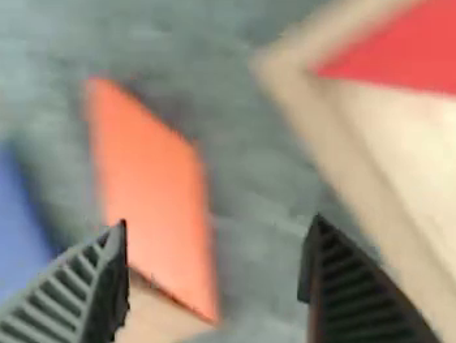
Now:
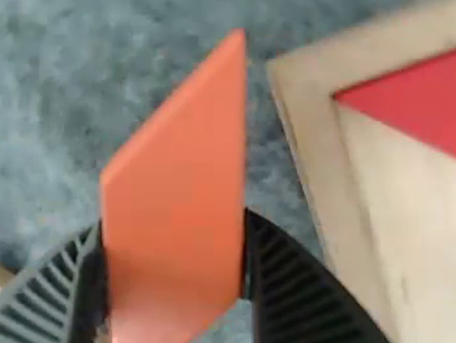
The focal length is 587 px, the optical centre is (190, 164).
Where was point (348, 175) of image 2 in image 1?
[346, 124]
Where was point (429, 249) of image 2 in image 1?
[440, 180]
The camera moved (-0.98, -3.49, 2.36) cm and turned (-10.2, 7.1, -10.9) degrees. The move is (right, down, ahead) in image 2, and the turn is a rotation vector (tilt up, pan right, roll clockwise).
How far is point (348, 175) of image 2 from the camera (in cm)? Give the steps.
Match in image 1: (346, 124)
Lens distortion: small
With the camera's turn undone = (346, 124) rotated by (10.2, -7.1, 10.9) degrees = (288, 43)
Shift in y = 43 − 175 = -132 px
Pixels from centre = 43 − 164 = -121 px
Depth = (focal length × move down − pixels from centre × move ahead) ÷ shift = (587 × (-3.49) − (-121) × 2.36) ÷ (-132) = (-2048.63 − (-285.56)) ÷ (-132) = -1763.07 ÷ (-132) = 13.4 cm
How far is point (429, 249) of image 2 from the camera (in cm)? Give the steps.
Match in image 1: (440, 180)
Lens distortion: small
With the camera's turn undone = (440, 180) rotated by (10.2, -7.1, 10.9) degrees = (362, 116)
Shift in y = 116 − 249 = -133 px
Pixels from centre = 116 − 164 = -48 px
Depth = (focal length × move down − pixels from centre × move ahead) ÷ shift = (587 × (-3.49) − (-48) × 2.36) ÷ (-133) = (-2048.63 − (-113.28)) ÷ (-133) = -1935.35 ÷ (-133) = 14.6 cm
